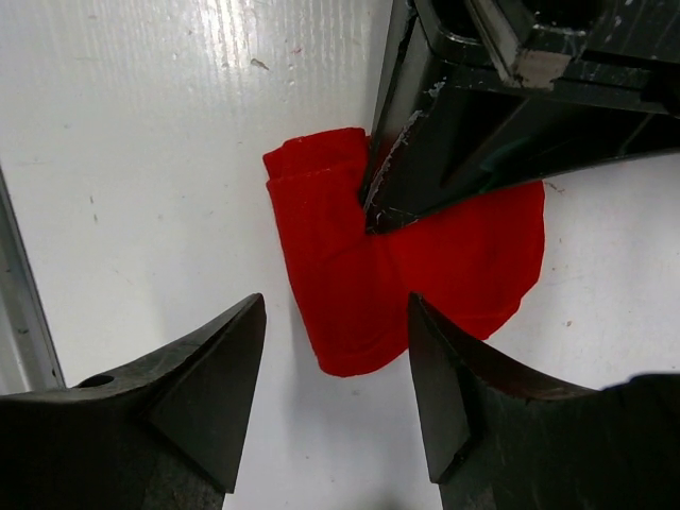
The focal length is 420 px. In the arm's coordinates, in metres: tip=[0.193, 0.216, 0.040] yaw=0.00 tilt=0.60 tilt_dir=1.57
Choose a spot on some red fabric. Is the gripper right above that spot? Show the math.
Red fabric: at (471, 257)
Where the gripper would land: (334, 295)
Offset right in the picture: about 0.054 m
Offset up in the picture: about 0.010 m
Picture right, in the arm's axes = (cos(yaw), sin(yaw)) = (cos(0.00), sin(0.00)) = (1.000, 0.000)
Picture up, in the arm's axes = (-sin(yaw), cos(yaw)) = (0.000, 1.000)
Move = offset right * picture right + offset up * picture up = 0.054 * (1.000, 0.000) + 0.010 * (0.000, 1.000) = (0.054, 0.010) m
New position = tip + move = (0.193, 0.216) + (0.054, 0.010) = (0.247, 0.226) m
Length of the move = sqrt(0.054^2 + 0.010^2) = 0.055 m
Lined up (within 0.02 m)? 0.055 >= 0.02, so no
